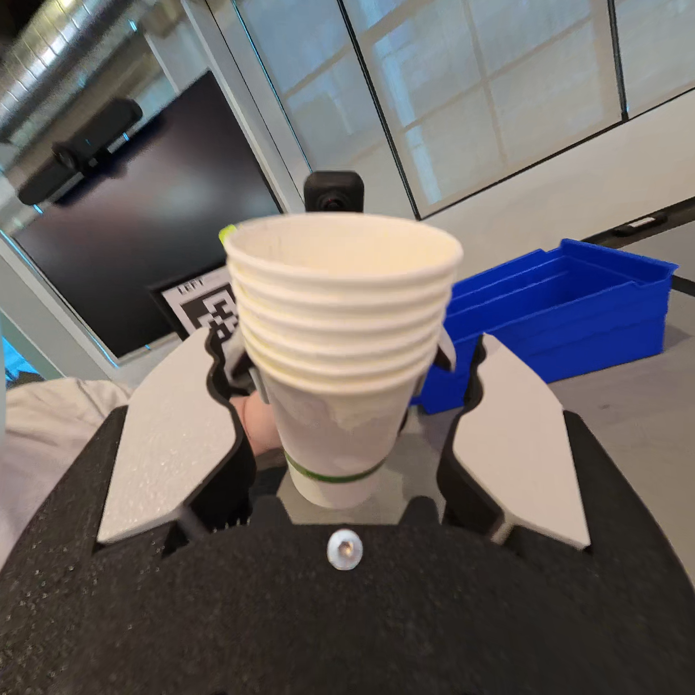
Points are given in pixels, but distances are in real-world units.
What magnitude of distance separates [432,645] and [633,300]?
38.2 centimetres

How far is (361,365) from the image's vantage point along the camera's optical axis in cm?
10.0

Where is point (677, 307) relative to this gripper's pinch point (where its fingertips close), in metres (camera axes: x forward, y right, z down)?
(0.224, 0.416, -0.040)

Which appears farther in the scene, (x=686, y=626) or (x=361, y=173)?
(x=361, y=173)

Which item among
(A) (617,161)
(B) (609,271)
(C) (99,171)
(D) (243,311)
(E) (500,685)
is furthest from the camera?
(A) (617,161)

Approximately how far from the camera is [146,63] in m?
2.47

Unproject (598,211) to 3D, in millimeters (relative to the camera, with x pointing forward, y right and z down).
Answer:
(2317, 1994, -1083)

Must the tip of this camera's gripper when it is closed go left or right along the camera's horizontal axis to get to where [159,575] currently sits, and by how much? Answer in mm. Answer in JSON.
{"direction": "left", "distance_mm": 29}

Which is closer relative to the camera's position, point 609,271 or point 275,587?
point 275,587

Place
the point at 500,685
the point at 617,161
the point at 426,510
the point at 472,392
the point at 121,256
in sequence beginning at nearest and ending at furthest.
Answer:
the point at 500,685 < the point at 426,510 < the point at 472,392 < the point at 121,256 < the point at 617,161

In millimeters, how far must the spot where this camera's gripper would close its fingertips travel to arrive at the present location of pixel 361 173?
2911

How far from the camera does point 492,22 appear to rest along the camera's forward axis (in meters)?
2.03

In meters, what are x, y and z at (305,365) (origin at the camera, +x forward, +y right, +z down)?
(0.101, -0.015, 0.006)

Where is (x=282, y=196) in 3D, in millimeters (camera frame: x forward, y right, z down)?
(2426, -538, -1257)

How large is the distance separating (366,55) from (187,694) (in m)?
3.18

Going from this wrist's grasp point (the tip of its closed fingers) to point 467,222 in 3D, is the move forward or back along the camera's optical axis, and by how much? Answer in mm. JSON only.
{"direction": "forward", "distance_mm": 2379}

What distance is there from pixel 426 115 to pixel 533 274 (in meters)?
2.55

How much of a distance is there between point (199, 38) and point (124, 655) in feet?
11.04

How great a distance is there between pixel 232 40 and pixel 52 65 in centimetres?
126.7

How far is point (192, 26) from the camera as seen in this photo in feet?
7.09

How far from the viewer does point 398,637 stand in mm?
40

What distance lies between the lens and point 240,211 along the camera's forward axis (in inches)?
61.61

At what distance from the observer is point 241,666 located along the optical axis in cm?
3.7

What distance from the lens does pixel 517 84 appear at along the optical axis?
2.15 metres

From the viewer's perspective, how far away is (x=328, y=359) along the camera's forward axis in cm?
9.7

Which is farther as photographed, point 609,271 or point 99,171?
point 99,171

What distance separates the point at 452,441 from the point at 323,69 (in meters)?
3.20
